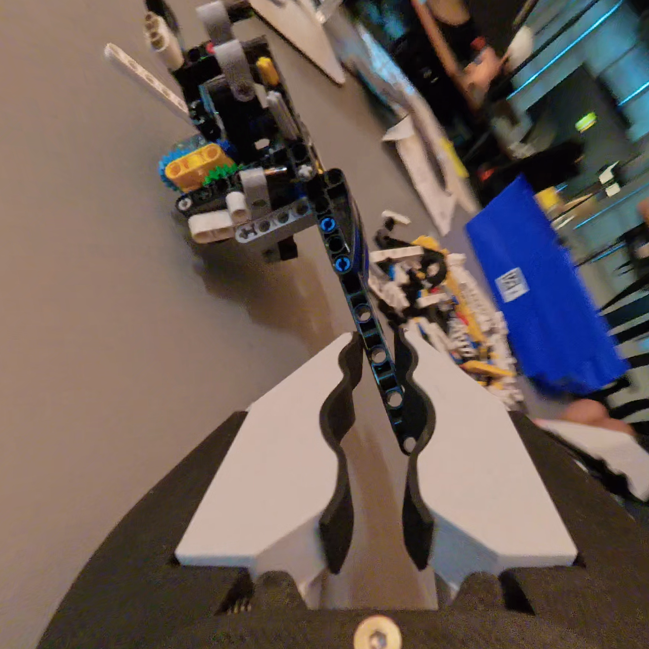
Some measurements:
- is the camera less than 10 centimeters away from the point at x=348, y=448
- No.
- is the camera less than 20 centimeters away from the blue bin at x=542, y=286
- No.
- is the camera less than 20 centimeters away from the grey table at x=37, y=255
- Yes.
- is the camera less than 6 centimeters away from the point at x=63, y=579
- No.
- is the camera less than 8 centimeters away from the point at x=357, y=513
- No.
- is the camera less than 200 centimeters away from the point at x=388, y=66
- Yes.
